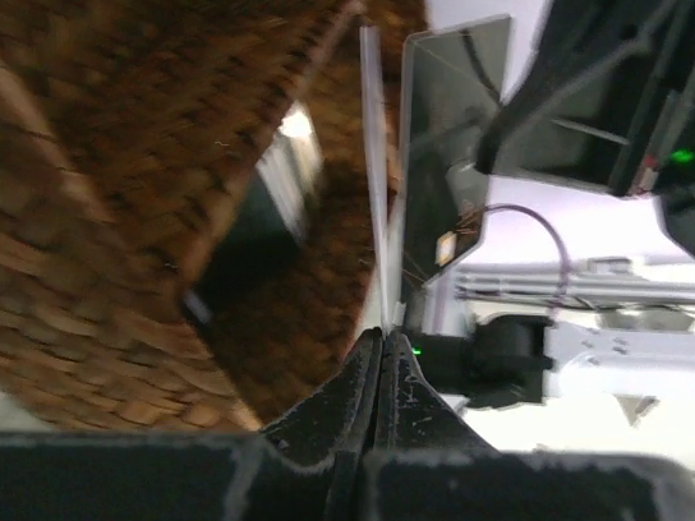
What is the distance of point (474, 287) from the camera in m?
0.92

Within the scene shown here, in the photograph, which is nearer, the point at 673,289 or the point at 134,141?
the point at 134,141

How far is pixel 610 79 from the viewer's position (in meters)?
0.22

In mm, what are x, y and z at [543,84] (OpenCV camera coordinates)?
(74, -66, 201)

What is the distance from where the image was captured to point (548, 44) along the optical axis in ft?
0.71

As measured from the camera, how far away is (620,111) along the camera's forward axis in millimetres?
228

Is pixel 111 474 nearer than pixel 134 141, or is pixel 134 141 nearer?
pixel 111 474

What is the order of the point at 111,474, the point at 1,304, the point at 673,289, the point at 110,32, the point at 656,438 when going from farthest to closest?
the point at 656,438
the point at 673,289
the point at 110,32
the point at 1,304
the point at 111,474

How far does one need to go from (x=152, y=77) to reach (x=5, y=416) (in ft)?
0.37

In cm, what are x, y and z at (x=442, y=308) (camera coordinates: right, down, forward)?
(14.1, 7.0, 79.7)

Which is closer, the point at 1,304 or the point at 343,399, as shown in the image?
the point at 343,399

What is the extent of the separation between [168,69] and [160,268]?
9.9 cm

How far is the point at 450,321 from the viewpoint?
2.696ft

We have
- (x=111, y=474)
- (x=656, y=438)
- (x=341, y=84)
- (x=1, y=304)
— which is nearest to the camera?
(x=111, y=474)

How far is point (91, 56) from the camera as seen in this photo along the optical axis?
194 millimetres

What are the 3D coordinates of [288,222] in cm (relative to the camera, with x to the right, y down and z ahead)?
(-2.4, -1.6, 23.6)

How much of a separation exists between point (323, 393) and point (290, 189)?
6.13 inches

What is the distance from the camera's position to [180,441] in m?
0.04

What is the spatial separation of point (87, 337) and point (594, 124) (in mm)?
204

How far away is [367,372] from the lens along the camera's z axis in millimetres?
109

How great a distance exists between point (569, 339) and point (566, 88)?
369 millimetres

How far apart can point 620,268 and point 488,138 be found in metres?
0.77

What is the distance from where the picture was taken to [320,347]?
215 millimetres
